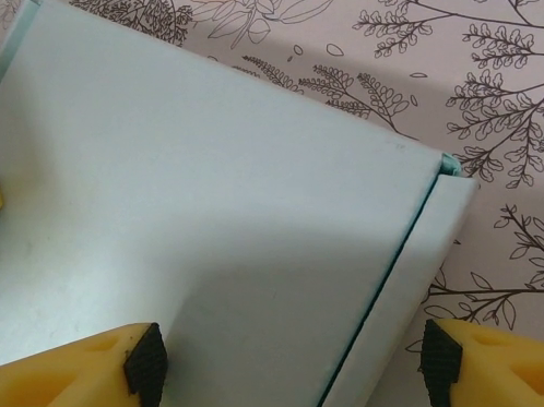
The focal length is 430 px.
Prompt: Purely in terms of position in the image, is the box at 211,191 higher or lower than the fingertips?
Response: Higher.

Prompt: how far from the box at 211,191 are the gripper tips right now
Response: Approximately 3.9 cm.

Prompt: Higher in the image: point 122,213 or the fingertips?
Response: Point 122,213.

